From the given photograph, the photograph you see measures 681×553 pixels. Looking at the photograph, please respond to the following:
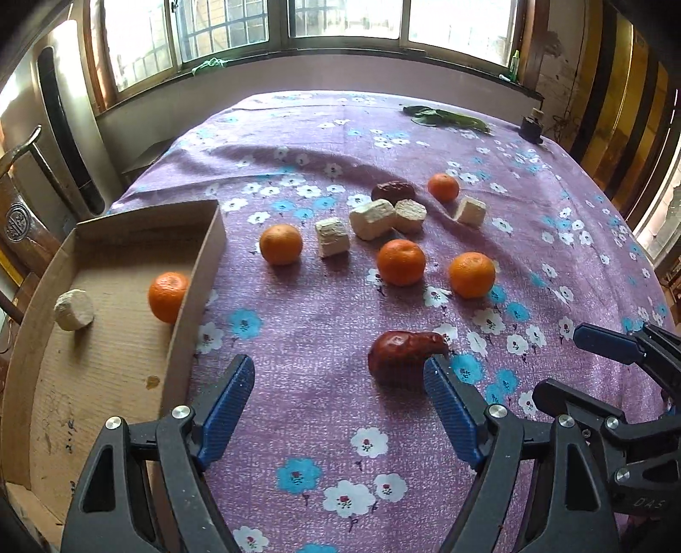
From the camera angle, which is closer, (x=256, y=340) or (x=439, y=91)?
(x=256, y=340)

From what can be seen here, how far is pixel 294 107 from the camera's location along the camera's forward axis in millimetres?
459

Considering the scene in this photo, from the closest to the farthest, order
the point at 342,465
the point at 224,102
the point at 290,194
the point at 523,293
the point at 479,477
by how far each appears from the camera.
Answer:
the point at 479,477
the point at 342,465
the point at 523,293
the point at 290,194
the point at 224,102

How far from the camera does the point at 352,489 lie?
0.355 feet

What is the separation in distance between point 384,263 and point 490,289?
0.267 ft

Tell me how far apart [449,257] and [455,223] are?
0.039 metres

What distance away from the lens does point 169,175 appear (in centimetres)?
29.1

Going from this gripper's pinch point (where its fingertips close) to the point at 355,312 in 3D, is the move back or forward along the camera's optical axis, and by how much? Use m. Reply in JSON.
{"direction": "forward", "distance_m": 0.043}

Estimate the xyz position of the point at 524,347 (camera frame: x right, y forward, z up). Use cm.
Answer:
(13.6, 15.5, -4.5)

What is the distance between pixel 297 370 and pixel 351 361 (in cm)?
3.3

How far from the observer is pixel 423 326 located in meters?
0.168

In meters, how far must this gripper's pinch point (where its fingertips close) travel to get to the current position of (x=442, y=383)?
0.057

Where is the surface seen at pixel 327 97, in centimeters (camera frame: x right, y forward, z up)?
(-3.0, 50.4, 45.1)

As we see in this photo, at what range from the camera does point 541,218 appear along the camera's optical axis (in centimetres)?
24.9

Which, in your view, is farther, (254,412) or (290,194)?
(290,194)

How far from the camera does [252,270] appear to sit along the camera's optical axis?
7.76 inches

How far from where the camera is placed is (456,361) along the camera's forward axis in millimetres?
142

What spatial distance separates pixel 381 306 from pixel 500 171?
316 millimetres

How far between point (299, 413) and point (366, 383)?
0.043 meters

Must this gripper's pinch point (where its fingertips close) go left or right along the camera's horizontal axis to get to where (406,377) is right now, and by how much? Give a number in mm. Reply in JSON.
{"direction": "right", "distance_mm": 37}

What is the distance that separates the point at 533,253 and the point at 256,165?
0.338m

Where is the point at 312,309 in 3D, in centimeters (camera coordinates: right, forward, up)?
(-1.8, 17.5, -1.6)

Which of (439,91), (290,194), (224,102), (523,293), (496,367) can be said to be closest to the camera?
(496,367)

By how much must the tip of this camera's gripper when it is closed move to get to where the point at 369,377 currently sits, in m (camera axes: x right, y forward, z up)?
(0.018, 0.017, -0.019)

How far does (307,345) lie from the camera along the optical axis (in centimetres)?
16.0

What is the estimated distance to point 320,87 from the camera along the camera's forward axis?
986 mm
